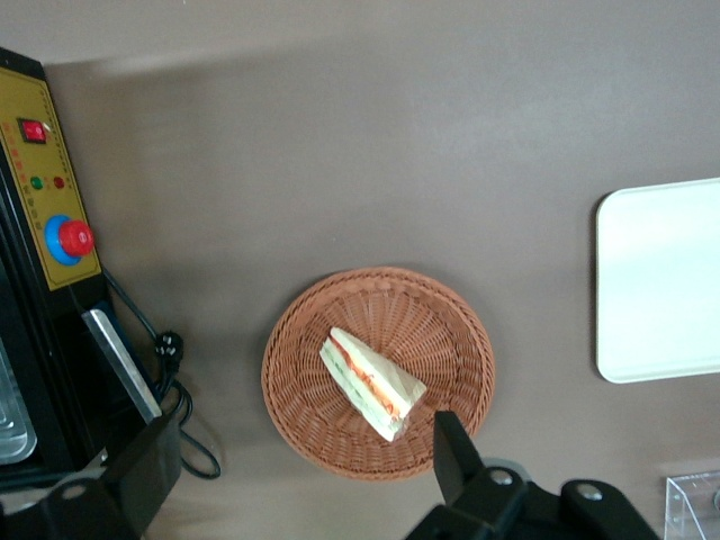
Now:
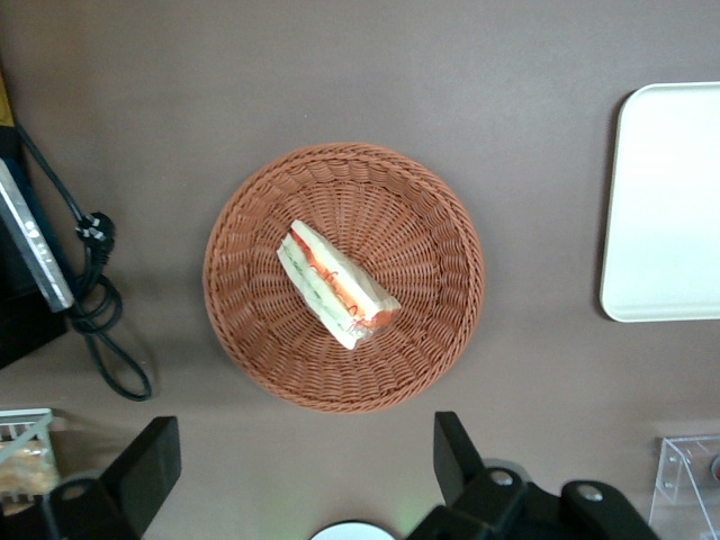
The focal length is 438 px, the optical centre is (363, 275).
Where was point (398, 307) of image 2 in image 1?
[424, 390]
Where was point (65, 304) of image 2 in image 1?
[155, 414]
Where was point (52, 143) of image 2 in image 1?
[129, 279]
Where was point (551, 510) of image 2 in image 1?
on the gripper
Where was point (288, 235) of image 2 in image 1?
[328, 339]
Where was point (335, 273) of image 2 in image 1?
[372, 376]
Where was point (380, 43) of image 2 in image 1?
[391, 177]
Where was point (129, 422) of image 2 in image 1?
[202, 497]
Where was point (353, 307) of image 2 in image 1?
[389, 406]
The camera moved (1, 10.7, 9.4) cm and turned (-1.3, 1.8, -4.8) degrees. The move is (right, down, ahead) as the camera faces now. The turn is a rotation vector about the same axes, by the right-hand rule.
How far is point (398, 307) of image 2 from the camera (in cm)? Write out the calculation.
In image 1: (424, 390)
Lens distortion: small
Corrected for the turn = (424, 390) rotated by (1.3, -1.8, 4.8) degrees = (400, 383)
Disparity in y = 383 - 307 = 76 px
Pixels from centre = 383 - 275 = 108 px
Depth = (focal length * move down - pixels from centre * move ahead) / disparity = (438 * 10.7 - 108 * 9.4) / 76 = (4686.6 - 1015.2) / 76 = 3671.4 / 76 = 48.3 cm
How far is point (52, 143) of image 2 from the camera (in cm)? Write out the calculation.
In image 1: (129, 279)
Lens distortion: small
Corrected for the turn = (129, 279) rotated by (1.3, -1.8, 4.8) degrees = (112, 249)
Disparity in y = 249 - 143 = 106 px
Pixels from centre = 249 - 275 = -26 px
Depth = (focal length * move down - pixels from centre * move ahead) / disparity = (438 * 10.7 - (-26) * 9.4) / 106 = (4686.6 - (-244.4)) / 106 = 4931 / 106 = 46.5 cm
